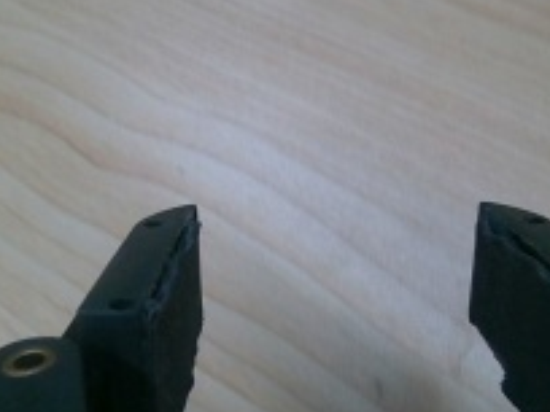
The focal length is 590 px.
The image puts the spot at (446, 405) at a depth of 12.6 centimeters.
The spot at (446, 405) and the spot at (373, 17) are 11.9 centimeters apart.
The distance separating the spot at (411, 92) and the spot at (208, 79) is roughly 6.0 centimeters.
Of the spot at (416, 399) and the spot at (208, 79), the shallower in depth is the spot at (416, 399).
